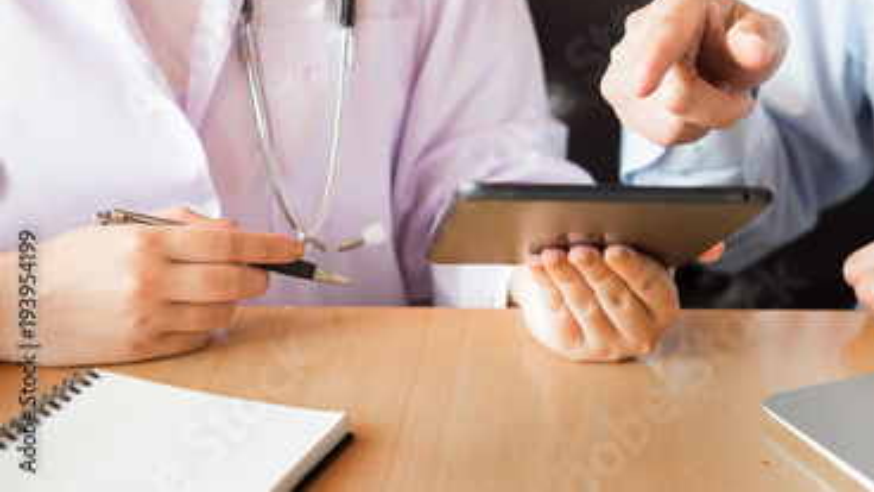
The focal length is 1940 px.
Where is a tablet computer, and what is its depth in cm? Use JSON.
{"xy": [587, 219], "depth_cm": 104.1}
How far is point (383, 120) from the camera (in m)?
1.370
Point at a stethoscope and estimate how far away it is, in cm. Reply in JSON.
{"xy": [345, 24], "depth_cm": 132.3}
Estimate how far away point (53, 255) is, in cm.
111.6
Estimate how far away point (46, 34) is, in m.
1.224
